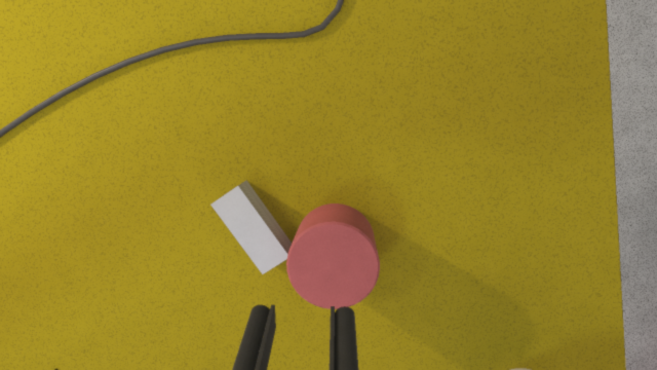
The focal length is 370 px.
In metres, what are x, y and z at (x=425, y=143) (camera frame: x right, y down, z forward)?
(0.065, -0.028, 0.247)

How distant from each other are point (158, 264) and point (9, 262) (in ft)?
0.382

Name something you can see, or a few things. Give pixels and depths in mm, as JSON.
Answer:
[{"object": "cylinder", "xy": [334, 257], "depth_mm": 217}, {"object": "block", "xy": [254, 226], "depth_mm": 243}]

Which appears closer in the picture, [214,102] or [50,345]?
[214,102]

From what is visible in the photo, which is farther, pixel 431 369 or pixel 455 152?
pixel 431 369

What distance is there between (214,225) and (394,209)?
130 mm

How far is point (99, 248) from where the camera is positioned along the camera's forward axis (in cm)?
27.4

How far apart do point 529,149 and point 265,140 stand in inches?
6.97

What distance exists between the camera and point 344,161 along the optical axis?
25.2cm

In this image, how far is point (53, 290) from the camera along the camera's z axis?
28.3cm

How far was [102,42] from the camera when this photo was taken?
0.245 meters

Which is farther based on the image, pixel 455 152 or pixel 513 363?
pixel 513 363

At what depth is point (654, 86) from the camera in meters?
1.073

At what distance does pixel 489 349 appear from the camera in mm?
274

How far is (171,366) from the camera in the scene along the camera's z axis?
0.291 m

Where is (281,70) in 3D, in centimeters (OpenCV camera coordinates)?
(-3.1, -7.6, 24.3)

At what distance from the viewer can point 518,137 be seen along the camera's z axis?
0.798 feet

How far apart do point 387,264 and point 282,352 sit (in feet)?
0.351
